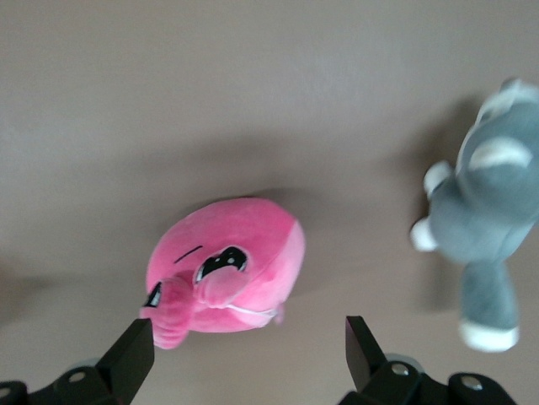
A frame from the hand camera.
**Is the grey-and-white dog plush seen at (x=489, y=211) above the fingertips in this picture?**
yes

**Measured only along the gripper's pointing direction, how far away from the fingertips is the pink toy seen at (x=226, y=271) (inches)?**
3.7

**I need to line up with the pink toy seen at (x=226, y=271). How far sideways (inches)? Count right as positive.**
-0.9

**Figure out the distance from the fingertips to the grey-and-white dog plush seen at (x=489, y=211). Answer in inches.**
10.3

